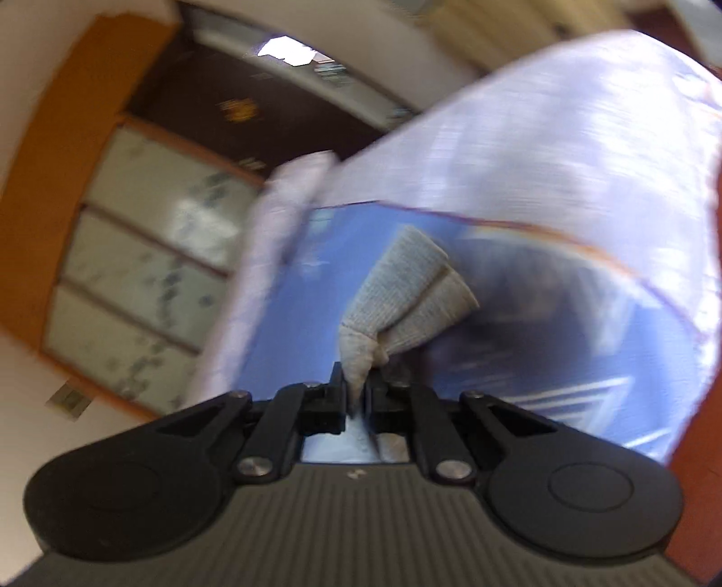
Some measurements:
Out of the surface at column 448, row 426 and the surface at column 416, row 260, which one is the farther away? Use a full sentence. Of the surface at column 448, row 426 and the surface at column 416, row 260, the more remote from the camera is the surface at column 416, row 260.
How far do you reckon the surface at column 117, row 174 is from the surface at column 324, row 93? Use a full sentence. The Euclidean distance from the surface at column 117, row 174 to the surface at column 324, row 93 measures 1.87 m.
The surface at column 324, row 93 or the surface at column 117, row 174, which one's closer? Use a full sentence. From the camera's viewpoint, the closer of the surface at column 117, row 174 and the surface at column 324, row 93 is the surface at column 117, row 174.
